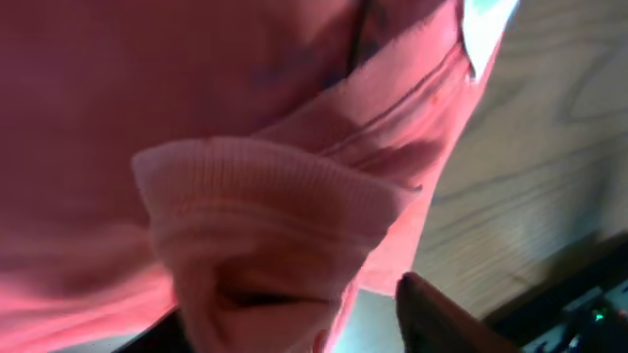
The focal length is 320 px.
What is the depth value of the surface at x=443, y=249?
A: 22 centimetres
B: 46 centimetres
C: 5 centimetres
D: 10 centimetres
A
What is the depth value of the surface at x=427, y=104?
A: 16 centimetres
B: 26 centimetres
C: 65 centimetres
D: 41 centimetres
A
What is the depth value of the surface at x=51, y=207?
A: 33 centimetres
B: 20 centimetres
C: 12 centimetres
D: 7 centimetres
C
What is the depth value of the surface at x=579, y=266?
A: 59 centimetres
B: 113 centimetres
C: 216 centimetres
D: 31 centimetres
D
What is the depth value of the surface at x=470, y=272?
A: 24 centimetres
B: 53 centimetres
A
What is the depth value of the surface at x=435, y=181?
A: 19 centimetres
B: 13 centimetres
A
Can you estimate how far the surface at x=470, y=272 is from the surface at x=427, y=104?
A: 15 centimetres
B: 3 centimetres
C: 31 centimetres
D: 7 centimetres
A
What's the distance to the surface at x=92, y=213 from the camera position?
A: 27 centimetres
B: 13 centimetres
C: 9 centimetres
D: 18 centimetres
B
